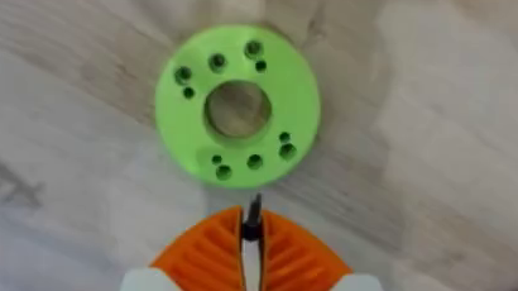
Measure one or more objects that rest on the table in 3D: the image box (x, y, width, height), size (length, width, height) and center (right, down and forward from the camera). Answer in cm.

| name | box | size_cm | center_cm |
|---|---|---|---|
| green ring | [155, 25, 166, 164] | [8.9, 8.9, 2.1] | [-1.2, -2.1, 27.0] |

